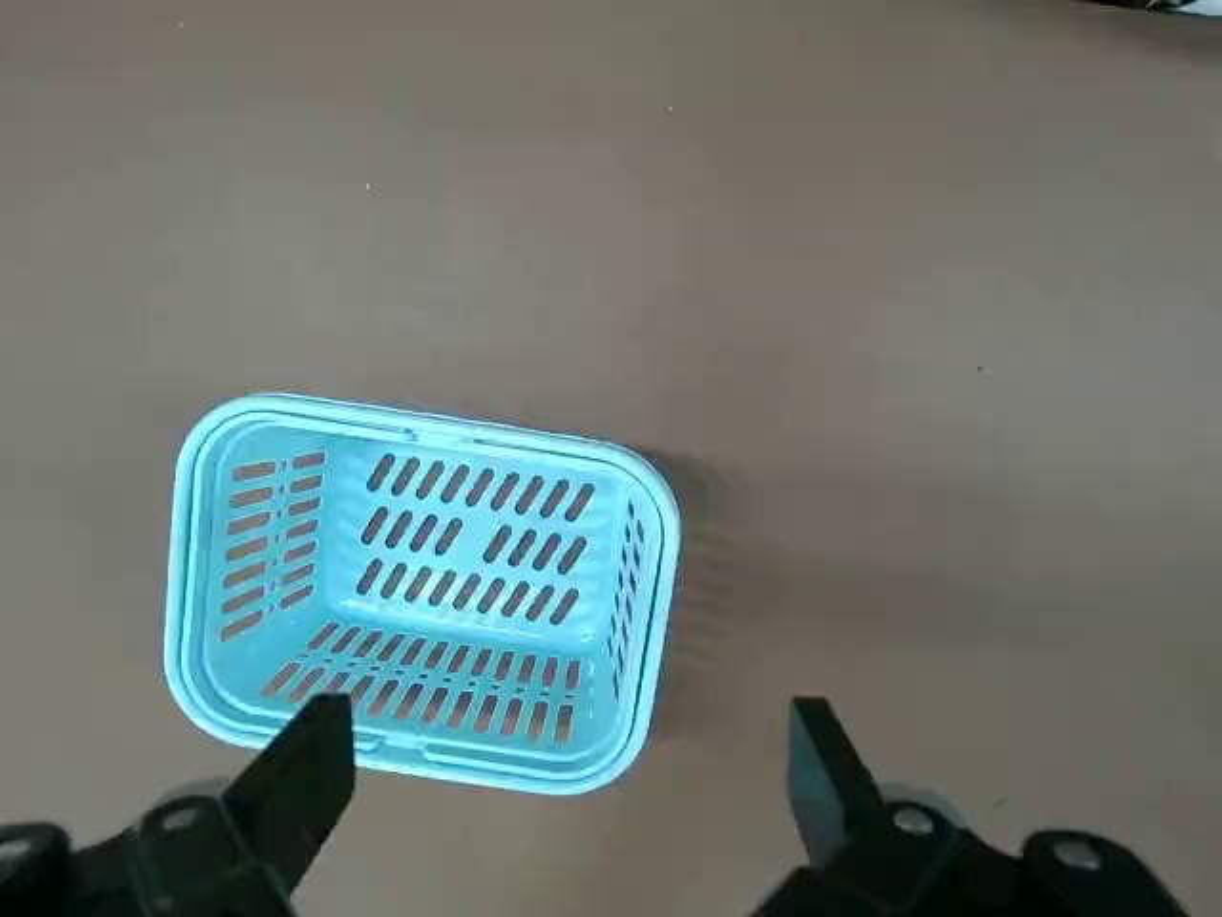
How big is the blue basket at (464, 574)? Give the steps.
Real span ≈ 31.9 cm
Edge pixels: (171, 556), (664, 631)
Apparent span = √((664 - 171)² + (631 - 556)²) = 499 px
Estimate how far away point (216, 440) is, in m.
0.47
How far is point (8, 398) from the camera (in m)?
0.64
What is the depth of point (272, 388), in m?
0.64
